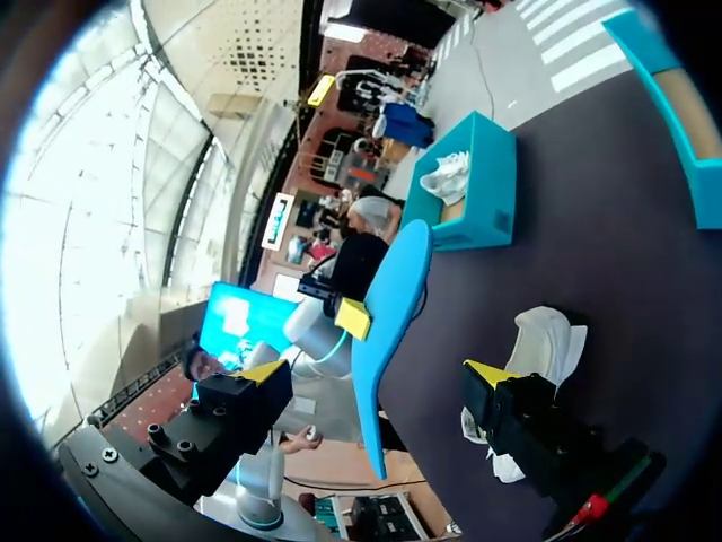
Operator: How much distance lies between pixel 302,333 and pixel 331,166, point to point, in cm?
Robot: around 554.9 centimetres
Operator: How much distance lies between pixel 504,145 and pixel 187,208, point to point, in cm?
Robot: around 628.2 centimetres
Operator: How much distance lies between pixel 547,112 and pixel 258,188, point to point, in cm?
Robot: around 718.6 centimetres
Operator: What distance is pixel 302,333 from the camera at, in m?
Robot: around 0.410 metres
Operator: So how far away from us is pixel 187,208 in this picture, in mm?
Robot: around 4199 millimetres
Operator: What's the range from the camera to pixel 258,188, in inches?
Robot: around 235.7 inches
